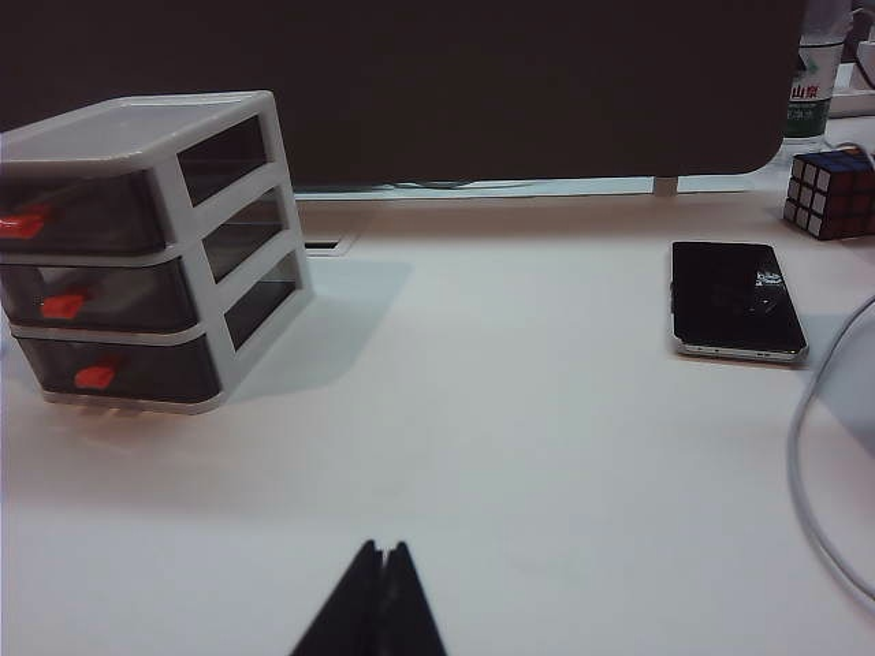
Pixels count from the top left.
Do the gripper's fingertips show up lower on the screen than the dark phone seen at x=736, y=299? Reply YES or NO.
YES
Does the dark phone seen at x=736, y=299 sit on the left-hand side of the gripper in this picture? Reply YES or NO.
NO
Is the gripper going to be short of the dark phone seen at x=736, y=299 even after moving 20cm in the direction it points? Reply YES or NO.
YES
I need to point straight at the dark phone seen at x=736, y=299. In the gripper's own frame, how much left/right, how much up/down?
20.0cm right, 12.4cm down
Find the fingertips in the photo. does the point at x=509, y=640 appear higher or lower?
lower
